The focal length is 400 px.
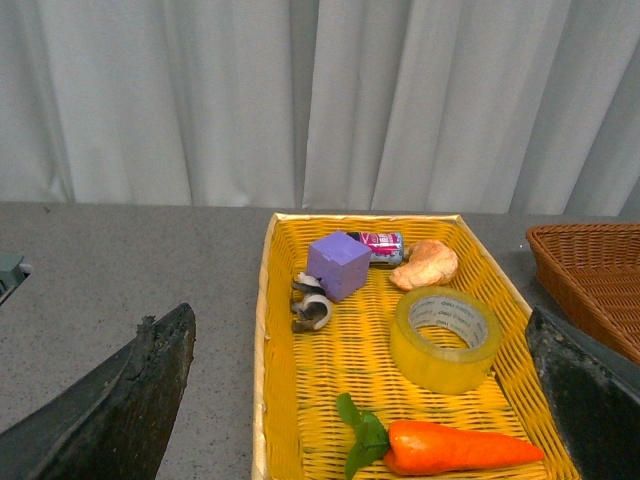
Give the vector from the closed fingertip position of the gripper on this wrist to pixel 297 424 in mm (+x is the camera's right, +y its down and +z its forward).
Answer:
(-30, 140, 252)

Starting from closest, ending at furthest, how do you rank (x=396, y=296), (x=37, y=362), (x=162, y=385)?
(x=162, y=385) → (x=37, y=362) → (x=396, y=296)

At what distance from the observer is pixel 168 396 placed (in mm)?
85

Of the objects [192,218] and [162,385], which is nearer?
[162,385]

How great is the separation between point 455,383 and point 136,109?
58.0cm

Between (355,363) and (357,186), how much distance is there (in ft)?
1.20

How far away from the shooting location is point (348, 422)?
36.1 cm

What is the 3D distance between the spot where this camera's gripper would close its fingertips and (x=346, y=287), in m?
0.40

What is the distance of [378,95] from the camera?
626 mm

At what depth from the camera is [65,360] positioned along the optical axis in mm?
417

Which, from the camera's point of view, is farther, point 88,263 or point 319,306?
point 88,263

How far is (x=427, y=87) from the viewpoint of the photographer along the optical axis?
23.88 inches

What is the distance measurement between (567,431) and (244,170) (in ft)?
2.12

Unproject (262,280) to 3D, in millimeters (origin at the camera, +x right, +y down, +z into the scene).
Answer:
(-62, 38, 437)

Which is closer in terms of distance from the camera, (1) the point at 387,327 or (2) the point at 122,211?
(1) the point at 387,327

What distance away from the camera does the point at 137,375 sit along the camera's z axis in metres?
0.07

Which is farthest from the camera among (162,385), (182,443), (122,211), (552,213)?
(552,213)

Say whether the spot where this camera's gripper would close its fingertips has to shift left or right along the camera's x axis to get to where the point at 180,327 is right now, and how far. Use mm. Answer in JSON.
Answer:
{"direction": "left", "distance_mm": 41}

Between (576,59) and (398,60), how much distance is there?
0.29m

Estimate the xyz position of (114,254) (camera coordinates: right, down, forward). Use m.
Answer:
(-0.298, 0.012, 0.578)

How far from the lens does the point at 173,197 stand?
27.58 inches

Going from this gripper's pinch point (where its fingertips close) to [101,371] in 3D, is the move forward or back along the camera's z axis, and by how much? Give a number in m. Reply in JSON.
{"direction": "back", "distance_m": 0.029}

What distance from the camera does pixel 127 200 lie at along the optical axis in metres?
0.70

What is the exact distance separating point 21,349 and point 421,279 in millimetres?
461

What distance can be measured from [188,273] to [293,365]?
22.5 centimetres

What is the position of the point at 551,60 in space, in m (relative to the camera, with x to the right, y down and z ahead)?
(0.359, -0.287, 0.612)

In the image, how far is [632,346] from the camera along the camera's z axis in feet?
1.29
